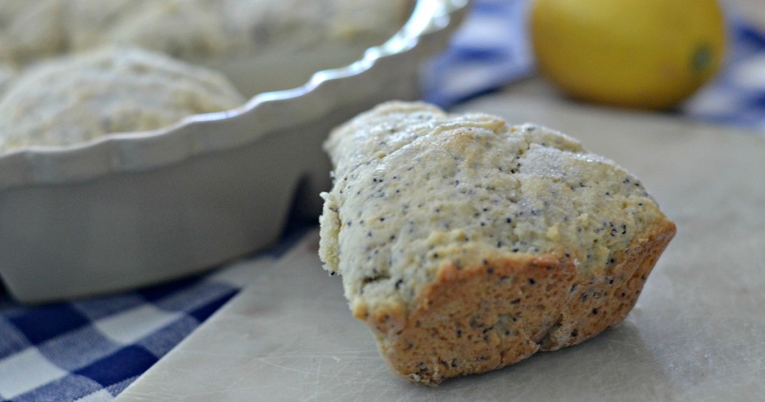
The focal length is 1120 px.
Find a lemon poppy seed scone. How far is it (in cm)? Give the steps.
Pixel: (481, 237)
Edge pixels: (322, 215), (652, 264)
Size in pixels = sqrt((652 - 322)^2 + (264 - 215)^2) = 334 px
True size ≈ 9.0 cm
Distance from the camera = focal length * true size / size in pixels = 1120 * 9.0 / 334 = 30.2 cm
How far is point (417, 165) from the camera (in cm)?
31.0
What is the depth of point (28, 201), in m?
0.350
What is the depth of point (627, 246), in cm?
30.4
